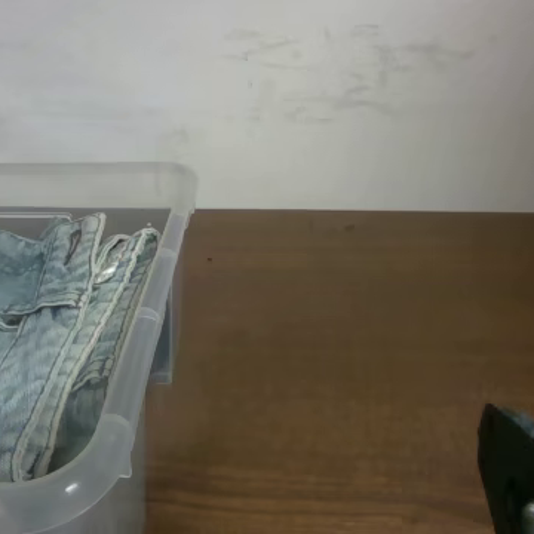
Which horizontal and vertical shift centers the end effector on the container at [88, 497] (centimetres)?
Roughly 3.1 cm to the left and 3.6 cm down.

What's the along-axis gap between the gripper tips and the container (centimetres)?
1.7 cm ahead.

